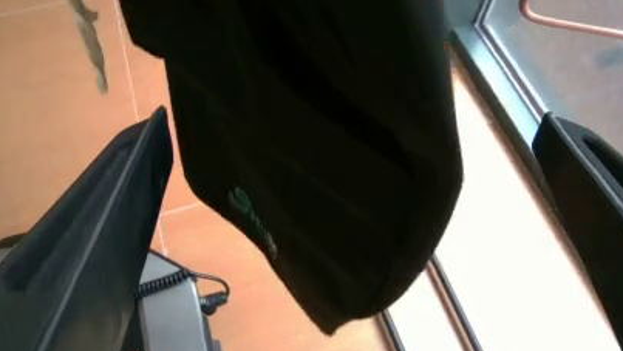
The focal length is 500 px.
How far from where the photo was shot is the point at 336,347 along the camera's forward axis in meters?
1.134

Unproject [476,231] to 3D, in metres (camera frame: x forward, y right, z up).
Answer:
(1.276, 0.423, -0.140)

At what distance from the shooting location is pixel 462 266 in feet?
4.043

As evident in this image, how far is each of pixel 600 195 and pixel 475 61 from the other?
1465 millimetres

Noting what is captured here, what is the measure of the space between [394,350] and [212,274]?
45.6 centimetres

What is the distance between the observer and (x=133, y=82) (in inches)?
55.27

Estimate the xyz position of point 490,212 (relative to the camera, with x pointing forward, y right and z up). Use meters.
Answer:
(1.301, 0.468, -0.095)

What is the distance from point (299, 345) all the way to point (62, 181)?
708 millimetres

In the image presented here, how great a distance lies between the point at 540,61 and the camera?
1.404m

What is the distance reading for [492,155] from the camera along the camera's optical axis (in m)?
1.375

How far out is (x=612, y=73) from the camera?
1.189 metres

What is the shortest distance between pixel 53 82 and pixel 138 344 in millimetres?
875

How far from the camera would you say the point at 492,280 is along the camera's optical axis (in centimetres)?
121.9

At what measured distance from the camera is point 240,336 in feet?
3.749

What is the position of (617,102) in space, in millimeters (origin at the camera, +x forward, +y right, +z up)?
(1206, 754, 179)

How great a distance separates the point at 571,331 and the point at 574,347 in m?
0.034

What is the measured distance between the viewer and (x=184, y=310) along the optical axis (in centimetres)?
89.1

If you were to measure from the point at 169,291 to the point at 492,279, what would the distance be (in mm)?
763
